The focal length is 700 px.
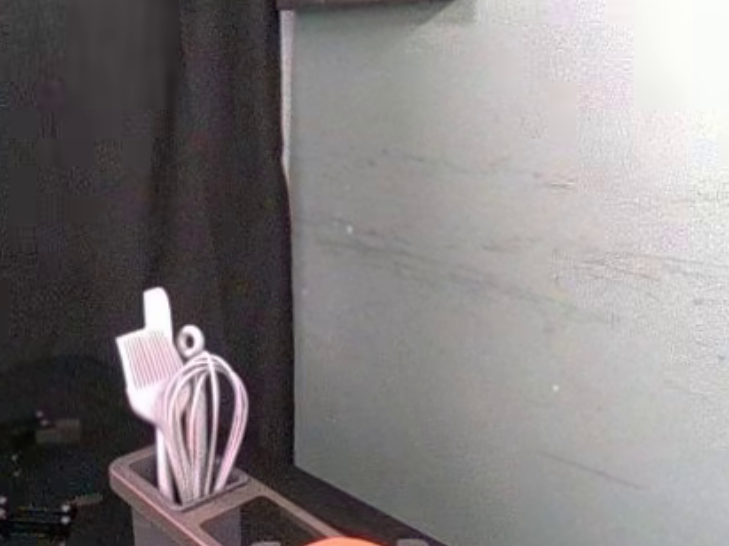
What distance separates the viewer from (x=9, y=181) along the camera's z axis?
32.63 inches

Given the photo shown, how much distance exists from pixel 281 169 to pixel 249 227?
97 millimetres

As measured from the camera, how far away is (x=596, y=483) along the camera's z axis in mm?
836

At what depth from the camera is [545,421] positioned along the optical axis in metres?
0.863

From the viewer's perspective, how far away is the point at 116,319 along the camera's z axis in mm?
966

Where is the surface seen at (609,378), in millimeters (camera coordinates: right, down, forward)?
(270, 119, 803)

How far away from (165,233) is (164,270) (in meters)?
0.056

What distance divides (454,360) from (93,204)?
521 mm

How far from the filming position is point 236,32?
0.935m

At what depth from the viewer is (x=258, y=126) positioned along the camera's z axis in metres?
0.978

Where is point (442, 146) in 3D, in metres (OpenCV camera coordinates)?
(0.093, -0.154, 0.877)

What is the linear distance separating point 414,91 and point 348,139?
0.399 ft

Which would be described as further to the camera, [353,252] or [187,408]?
[353,252]

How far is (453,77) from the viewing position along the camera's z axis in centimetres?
85.0

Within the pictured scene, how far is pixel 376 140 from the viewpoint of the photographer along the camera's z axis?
3.069 feet

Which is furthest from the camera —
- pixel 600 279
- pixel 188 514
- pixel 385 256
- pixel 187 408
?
pixel 385 256

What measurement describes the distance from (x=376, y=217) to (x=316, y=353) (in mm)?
255

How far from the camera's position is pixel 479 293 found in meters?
0.885

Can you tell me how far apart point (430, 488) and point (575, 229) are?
0.431 meters

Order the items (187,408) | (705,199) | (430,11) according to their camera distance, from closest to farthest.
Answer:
1. (187,408)
2. (705,199)
3. (430,11)

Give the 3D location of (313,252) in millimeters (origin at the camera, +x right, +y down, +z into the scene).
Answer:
(-79, -30, 1050)

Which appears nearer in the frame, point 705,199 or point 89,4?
point 705,199

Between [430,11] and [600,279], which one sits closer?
[600,279]
